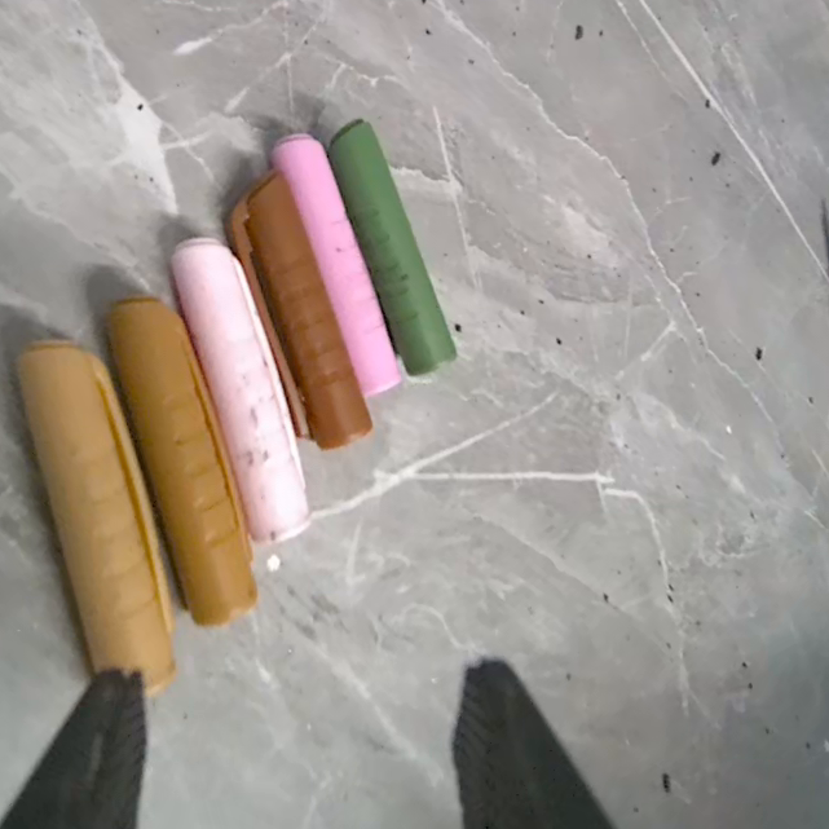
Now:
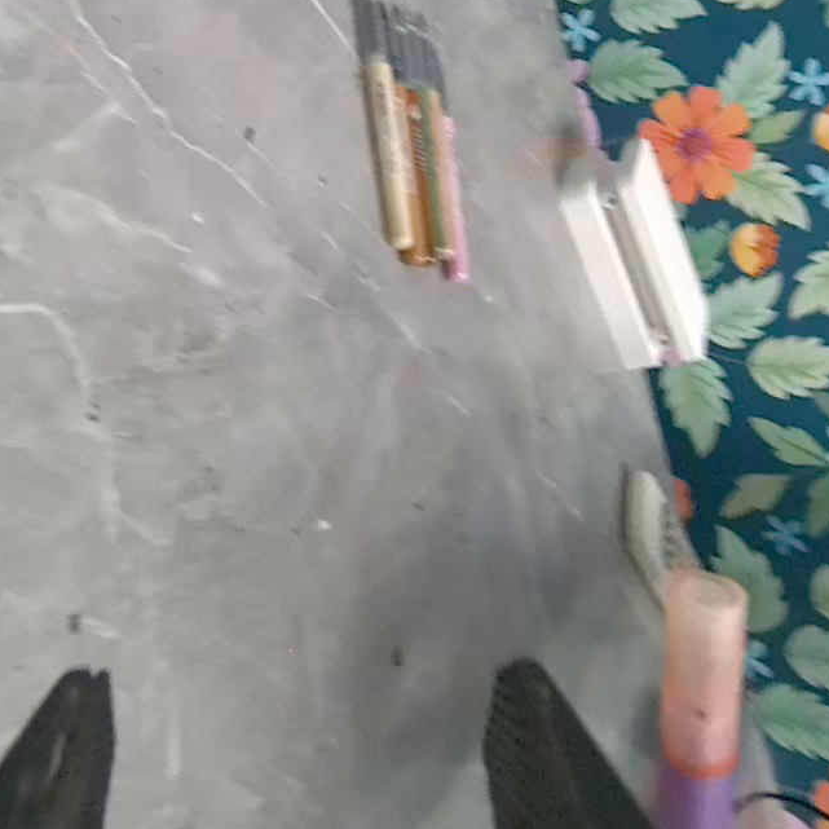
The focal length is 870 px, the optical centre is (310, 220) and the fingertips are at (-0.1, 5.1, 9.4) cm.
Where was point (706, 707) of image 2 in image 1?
out of view
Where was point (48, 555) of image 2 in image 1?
[649, 714]
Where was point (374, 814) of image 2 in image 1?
out of view
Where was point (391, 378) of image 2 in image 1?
out of view
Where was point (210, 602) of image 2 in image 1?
[750, 795]
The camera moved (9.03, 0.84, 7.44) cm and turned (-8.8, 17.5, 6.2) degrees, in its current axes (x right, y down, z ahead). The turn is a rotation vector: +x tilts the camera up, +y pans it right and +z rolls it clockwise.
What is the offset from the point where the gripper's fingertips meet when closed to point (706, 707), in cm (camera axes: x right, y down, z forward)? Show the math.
In image 1: out of view, so can't triangulate
Depth by eye ≈ 17.6 cm
Right of the camera ≈ 8.1 cm
Down from the camera ≈ 9.3 cm
Offset = (right, down, depth) − fingertips = (8.1, 9.3, 17.6) − (-0.1, 5.1, 9.4) = (8.2, 4.2, 8.2) cm
Between the fingers? no
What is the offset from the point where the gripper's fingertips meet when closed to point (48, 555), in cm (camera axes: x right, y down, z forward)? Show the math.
In image 1: (649, 714)
Lens distortion: small
Corrected for the turn = (649, 714) rotated by (8.8, -17.5, -6.2) degrees = (393, 503)
Disparity in x = 393 − 48 = 345 px
Pixels from centre = 393 − 310 = 83 px
Depth = (focal length × move right − pixels from centre × move ahead) ÷ disparity = (870 × 9.03 − 83 × 7.44) ÷ 345 = (7856.1 − 617.52) ÷ 345 = 7238.58 ÷ 345 = 21.0 cm
Right of the camera ≈ -6.3 cm
Down from the camera ≈ 7.6 cm
Offset = (right, down, depth) − fingertips = (-6.3, 7.6, 21.0) − (-0.1, 5.1, 9.4) = (-6.2, 2.5, 11.6) cm
Between the fingers? no
